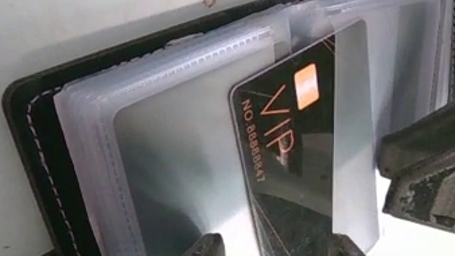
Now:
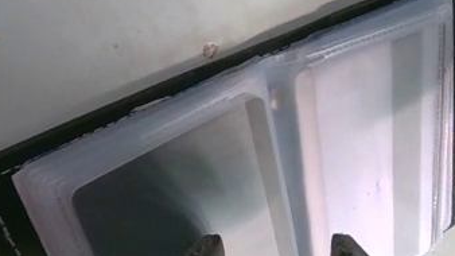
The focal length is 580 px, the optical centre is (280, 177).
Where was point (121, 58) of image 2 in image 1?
out of view
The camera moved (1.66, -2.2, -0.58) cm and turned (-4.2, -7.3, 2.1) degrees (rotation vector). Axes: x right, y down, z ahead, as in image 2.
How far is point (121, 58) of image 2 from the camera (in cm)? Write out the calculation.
Same point in image 1: out of view, so can't triangulate
Estimated depth ≈ 13.2 cm
